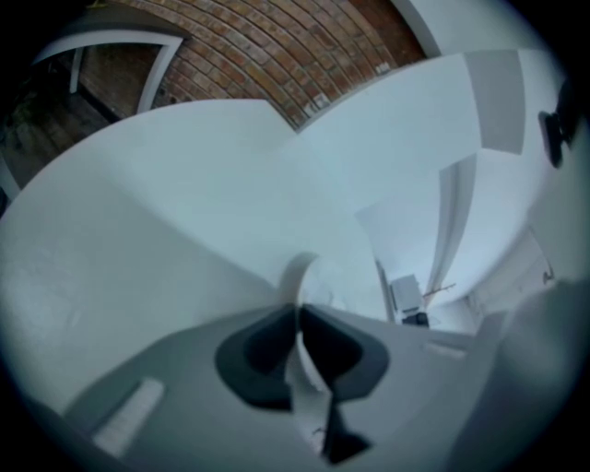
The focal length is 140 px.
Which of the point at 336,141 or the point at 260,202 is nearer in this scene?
the point at 260,202

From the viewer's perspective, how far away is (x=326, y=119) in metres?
0.346

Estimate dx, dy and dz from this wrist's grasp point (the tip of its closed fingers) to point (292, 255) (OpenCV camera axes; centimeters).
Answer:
(-1.2, -3.2, 3.3)

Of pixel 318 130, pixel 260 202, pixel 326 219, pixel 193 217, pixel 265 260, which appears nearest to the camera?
pixel 193 217

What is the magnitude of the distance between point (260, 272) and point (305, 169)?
263 mm

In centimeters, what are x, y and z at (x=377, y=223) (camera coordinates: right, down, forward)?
(55.8, -8.3, 87.2)

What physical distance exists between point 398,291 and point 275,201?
4.446 ft

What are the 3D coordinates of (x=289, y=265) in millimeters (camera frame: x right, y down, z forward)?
(-6, 30, 134)

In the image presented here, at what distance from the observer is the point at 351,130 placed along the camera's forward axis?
1.182 ft

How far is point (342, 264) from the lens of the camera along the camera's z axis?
256 millimetres

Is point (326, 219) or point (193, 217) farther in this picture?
point (326, 219)

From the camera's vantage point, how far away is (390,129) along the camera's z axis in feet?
1.092

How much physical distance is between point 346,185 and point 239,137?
0.460 meters

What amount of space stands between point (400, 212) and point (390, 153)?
0.544 m

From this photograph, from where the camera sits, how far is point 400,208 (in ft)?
2.490

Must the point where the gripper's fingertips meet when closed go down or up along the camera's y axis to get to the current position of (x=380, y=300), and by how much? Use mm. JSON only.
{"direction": "down", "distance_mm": 198}

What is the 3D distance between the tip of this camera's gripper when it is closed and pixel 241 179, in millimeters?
123

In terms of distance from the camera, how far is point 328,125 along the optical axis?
1.179 ft

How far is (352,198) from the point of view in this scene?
55.0cm

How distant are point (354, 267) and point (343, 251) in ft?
0.216

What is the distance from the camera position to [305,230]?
0.186 m

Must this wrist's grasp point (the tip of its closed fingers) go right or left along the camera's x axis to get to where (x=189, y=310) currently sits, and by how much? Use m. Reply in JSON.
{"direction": "left", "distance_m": 0.062}

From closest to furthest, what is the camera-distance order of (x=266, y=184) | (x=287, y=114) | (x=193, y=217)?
1. (x=193, y=217)
2. (x=266, y=184)
3. (x=287, y=114)

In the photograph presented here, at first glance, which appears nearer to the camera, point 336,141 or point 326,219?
point 326,219

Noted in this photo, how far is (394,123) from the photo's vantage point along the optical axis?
316mm

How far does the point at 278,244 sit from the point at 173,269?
0.089 metres

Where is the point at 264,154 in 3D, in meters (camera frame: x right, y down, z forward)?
(-0.044, -0.113, 0.175)
